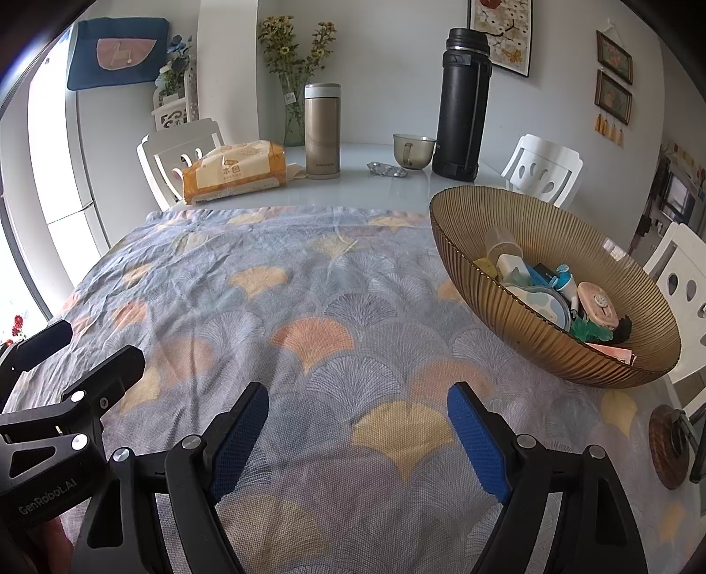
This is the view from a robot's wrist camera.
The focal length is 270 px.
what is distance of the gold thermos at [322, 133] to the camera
About 421 mm.
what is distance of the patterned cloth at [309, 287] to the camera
About 230 mm.
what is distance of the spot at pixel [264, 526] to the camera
About 97 mm.
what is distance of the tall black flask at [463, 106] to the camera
About 410 mm.
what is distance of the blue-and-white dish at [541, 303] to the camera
About 156 mm.
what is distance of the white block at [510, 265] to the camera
About 218 mm.
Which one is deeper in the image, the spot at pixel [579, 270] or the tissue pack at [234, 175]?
the tissue pack at [234, 175]
